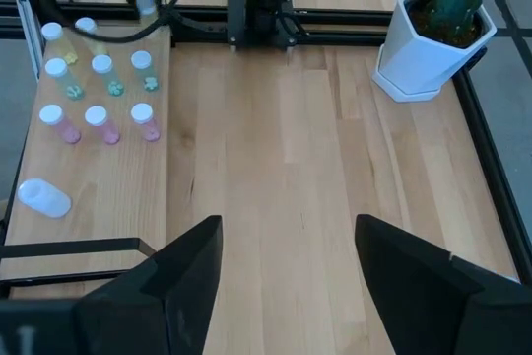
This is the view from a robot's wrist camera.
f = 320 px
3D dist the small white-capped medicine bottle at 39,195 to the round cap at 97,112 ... 5 inches
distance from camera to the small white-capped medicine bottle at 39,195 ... 14 inches
